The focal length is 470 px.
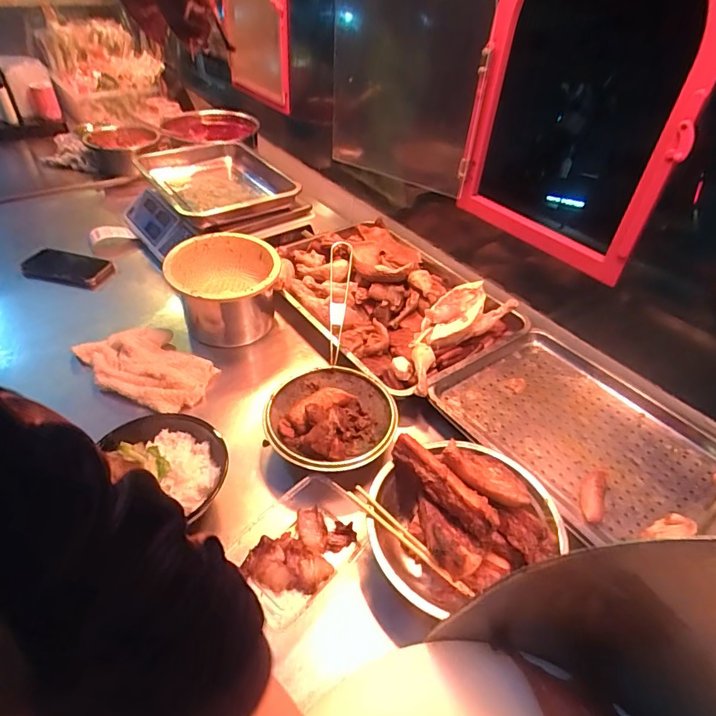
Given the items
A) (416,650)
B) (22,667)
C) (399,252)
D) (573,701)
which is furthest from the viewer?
(399,252)

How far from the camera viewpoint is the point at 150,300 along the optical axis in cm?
102.1

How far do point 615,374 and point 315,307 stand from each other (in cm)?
52.7

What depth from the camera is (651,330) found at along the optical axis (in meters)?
0.98

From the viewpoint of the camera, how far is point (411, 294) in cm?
93.1

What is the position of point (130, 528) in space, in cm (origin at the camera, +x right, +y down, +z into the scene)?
(-12.3, 9.2, 25.6)

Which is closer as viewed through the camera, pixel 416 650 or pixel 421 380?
pixel 416 650

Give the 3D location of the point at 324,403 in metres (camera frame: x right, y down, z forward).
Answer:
(-0.049, 0.065, 0.685)

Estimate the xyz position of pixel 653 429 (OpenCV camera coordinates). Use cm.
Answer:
(44.9, 10.9, 72.2)

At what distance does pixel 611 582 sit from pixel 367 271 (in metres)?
0.69

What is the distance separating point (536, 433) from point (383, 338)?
0.30 meters

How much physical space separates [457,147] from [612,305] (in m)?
0.58

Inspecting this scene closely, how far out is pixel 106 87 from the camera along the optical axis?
5.025 ft

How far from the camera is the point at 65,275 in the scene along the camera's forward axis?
96.4 cm

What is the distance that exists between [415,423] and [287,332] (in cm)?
29.9

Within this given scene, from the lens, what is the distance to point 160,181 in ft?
3.63

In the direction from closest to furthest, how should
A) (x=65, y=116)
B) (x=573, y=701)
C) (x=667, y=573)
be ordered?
(x=667, y=573)
(x=573, y=701)
(x=65, y=116)

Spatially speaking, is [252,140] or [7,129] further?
[7,129]

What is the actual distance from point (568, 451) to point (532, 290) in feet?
1.44

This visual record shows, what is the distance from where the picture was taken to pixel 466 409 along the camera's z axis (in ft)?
2.40

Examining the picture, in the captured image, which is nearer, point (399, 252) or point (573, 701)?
point (573, 701)

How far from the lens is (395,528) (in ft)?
1.83

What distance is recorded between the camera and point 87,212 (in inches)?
54.10
